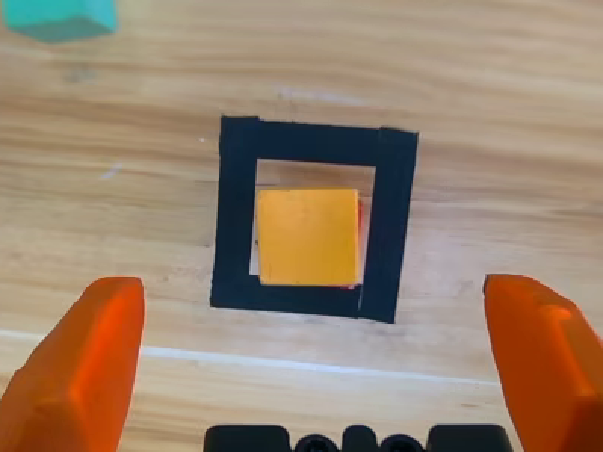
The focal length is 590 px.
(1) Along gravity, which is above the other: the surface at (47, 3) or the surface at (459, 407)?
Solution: The surface at (47, 3) is higher.
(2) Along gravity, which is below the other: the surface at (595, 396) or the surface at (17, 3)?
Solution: The surface at (17, 3) is lower.
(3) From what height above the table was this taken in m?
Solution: The camera is at 0.315 m.
